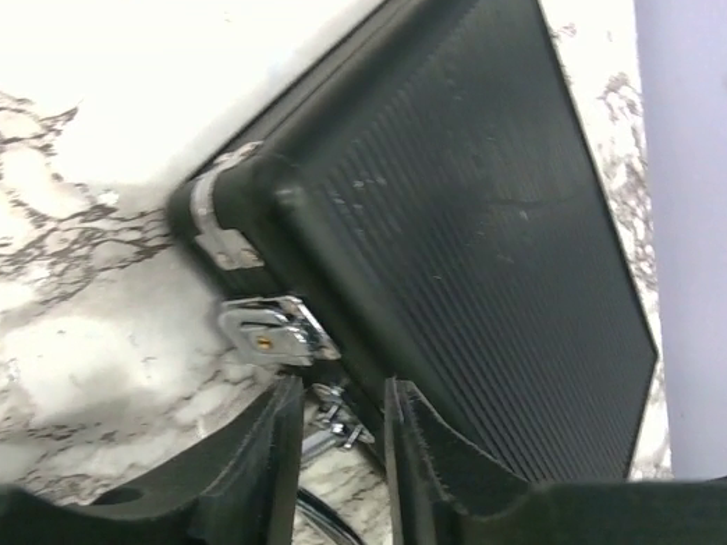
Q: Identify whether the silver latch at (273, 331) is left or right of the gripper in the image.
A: left
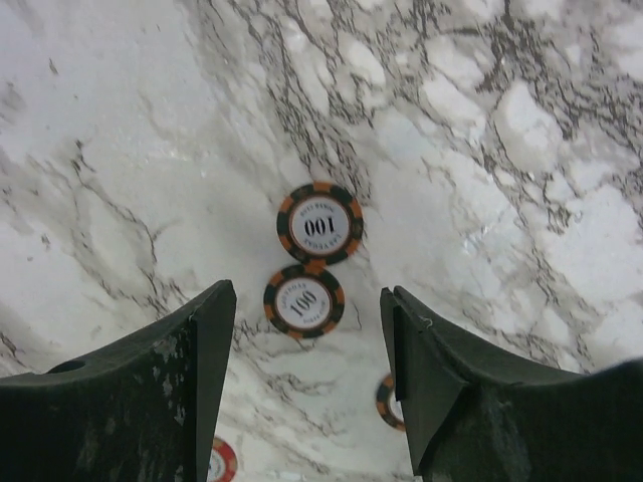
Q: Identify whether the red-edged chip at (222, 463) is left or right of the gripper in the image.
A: left
